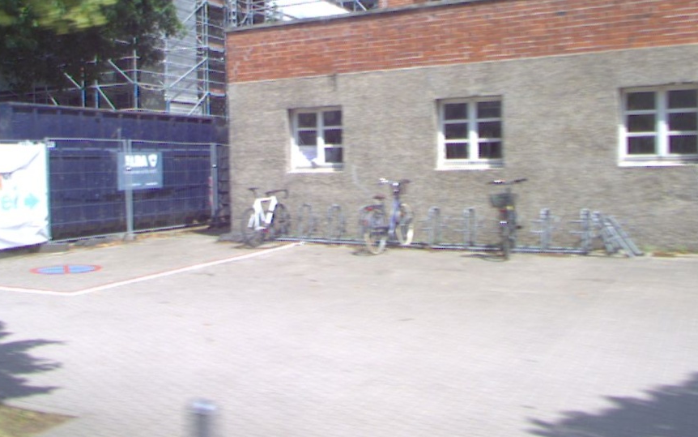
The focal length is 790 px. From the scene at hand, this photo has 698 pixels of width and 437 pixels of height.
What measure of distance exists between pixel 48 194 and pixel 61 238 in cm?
231

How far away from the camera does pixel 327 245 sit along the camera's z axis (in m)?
14.3

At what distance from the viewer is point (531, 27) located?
43.7 feet

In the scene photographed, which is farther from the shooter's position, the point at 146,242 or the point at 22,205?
the point at 146,242

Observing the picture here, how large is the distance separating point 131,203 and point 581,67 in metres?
8.88

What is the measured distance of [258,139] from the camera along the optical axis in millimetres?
15520

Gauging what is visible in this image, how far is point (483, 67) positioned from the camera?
13.7m

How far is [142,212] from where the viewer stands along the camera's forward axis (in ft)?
56.9

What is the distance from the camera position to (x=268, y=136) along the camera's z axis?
15472 millimetres

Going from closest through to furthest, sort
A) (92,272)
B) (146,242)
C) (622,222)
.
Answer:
1. (92,272)
2. (622,222)
3. (146,242)

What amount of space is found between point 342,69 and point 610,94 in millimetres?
4644

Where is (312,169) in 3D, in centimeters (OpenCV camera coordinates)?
(-71, -90, 1531)

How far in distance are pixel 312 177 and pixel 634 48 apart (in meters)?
5.88

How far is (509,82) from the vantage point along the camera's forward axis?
1352 cm

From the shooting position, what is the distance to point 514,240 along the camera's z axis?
12.1 metres

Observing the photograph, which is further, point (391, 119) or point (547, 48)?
point (391, 119)

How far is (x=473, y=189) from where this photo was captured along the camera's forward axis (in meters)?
13.9

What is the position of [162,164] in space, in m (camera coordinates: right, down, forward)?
(-4.31, -1.20, 17.98)

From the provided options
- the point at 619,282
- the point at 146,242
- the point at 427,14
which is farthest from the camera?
the point at 146,242

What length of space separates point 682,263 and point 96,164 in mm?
10785

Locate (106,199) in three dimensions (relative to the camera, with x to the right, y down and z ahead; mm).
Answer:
(-5086, -384, 16218)

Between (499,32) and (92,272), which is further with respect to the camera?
(499,32)

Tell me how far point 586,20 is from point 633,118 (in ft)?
5.45
